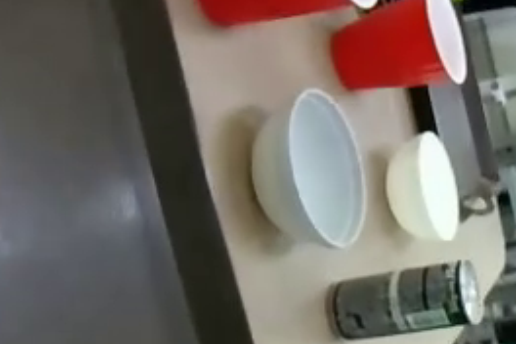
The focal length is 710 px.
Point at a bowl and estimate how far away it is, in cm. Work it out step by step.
Position in the image: (421, 188)
Edges: (422, 135), (422, 237)
Size in the image = 237 − 135 = 102 px
Real size ≈ 9.6 cm
Distance = focal length × real size / size in the image = 710 × 9.6 / 102 = 66.8 cm
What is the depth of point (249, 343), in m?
0.411
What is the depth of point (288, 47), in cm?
56.2
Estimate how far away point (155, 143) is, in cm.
40.0
